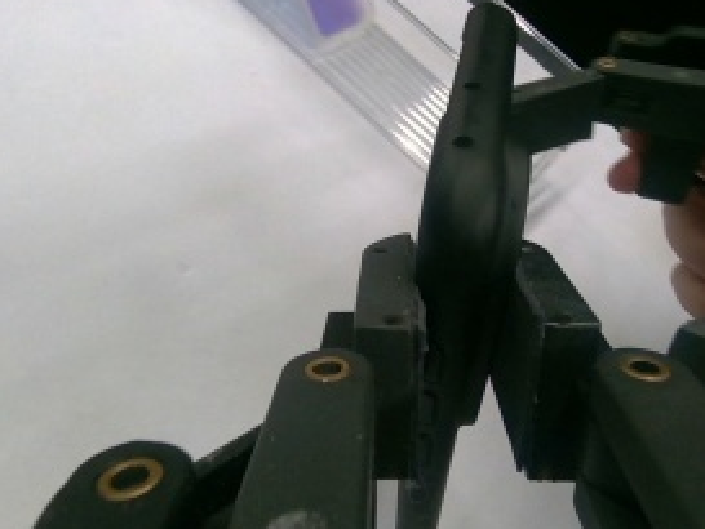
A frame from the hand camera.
How far is the spot located at [471, 199] from where the picture was taken in mm? Tell me briefly. -> It's about 83 mm away.
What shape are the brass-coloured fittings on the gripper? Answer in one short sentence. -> They are round rings with a hole in the middle.
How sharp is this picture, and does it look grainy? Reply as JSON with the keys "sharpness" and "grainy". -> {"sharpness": "somewhat soft", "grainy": true}
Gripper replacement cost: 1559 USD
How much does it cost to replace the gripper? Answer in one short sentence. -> Replacing the gripper costs 1559 USD.
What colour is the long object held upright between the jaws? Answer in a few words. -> Black or very dark grey.
